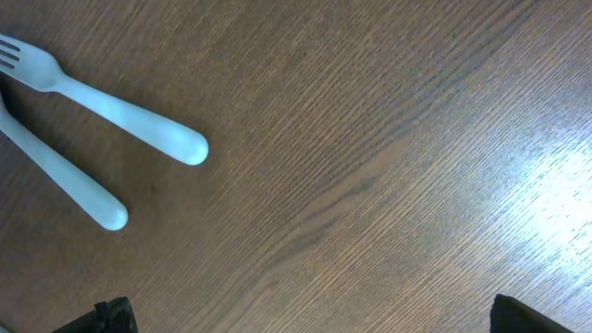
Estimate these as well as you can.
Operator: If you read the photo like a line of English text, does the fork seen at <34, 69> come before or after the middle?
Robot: Before.
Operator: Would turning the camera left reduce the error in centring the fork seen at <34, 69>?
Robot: Yes.
